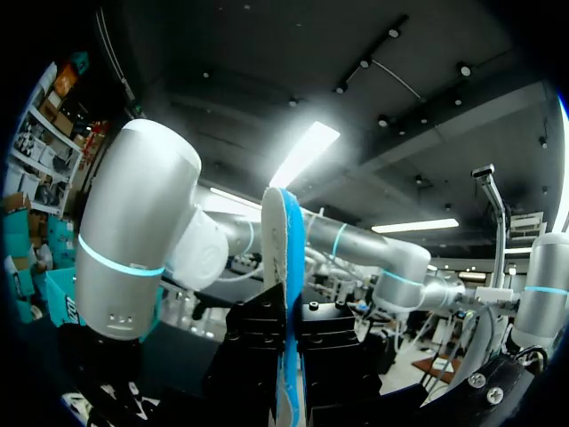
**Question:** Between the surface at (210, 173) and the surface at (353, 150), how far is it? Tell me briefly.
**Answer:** Just about 3.51 m.

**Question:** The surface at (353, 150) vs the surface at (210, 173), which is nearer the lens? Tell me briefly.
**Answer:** the surface at (353, 150)

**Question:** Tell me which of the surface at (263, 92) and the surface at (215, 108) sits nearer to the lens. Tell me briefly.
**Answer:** The surface at (263, 92).

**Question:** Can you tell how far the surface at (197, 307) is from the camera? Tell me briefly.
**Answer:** Maybe 1.11 m.

